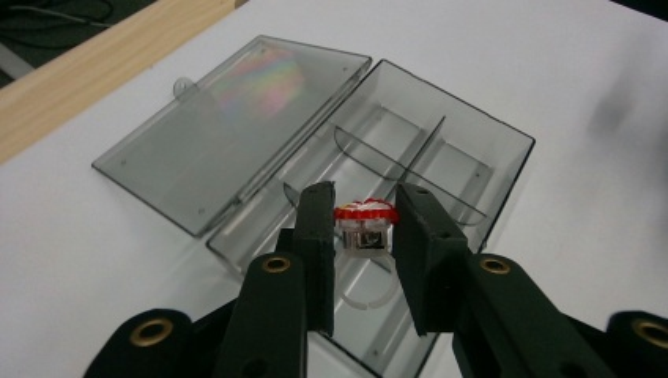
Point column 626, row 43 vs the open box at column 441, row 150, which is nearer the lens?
The open box at column 441, row 150.
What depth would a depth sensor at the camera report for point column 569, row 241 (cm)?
~24.3 cm.
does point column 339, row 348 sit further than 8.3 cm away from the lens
Yes.
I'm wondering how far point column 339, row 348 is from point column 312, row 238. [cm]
~14.6 cm.
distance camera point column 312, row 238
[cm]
~7.7 cm.
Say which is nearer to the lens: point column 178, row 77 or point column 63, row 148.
Point column 63, row 148.
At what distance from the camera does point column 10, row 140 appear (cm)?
~25.0 cm.
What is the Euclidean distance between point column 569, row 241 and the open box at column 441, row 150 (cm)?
~11.1 cm.
